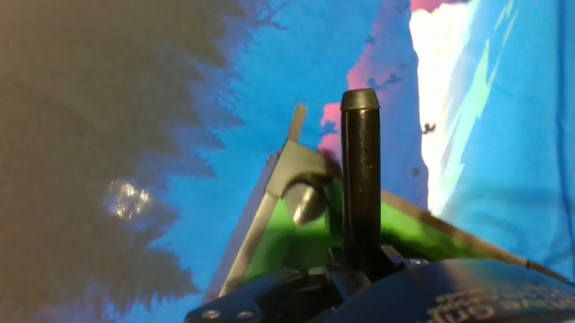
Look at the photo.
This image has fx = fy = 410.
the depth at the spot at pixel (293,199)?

Roughly 26.1 cm from the viewpoint.

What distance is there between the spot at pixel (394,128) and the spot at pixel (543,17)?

20.9 cm

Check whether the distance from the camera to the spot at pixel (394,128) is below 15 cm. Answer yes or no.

no

